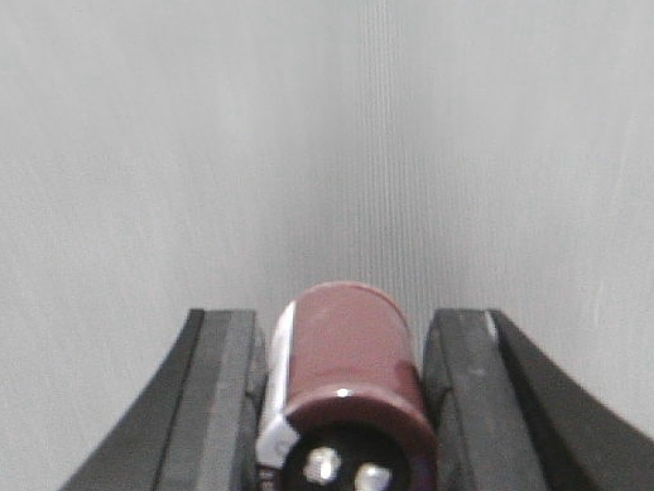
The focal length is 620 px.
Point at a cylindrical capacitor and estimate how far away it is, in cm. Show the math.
Position in the image: (346, 441)
Edges: (267, 396), (422, 396)
Apparent size = 422 - 267 = 155 px
Real size ≈ 2.4 cm
Depth = focal length × real size / apparent size = 620 × 2.4 / 155 = 9.6 cm
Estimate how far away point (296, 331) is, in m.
0.113
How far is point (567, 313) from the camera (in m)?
0.274
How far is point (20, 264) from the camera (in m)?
0.281
